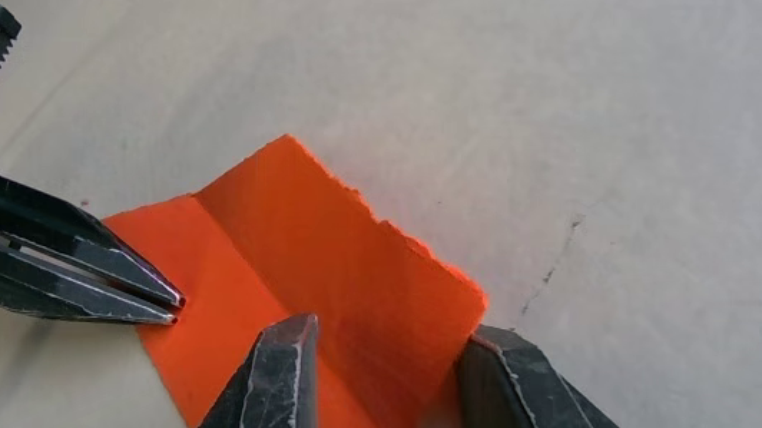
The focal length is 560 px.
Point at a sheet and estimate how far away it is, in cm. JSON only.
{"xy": [304, 258], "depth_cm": 13.3}
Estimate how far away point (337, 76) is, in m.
0.163
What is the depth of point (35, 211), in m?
0.151
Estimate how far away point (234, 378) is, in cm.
7.7
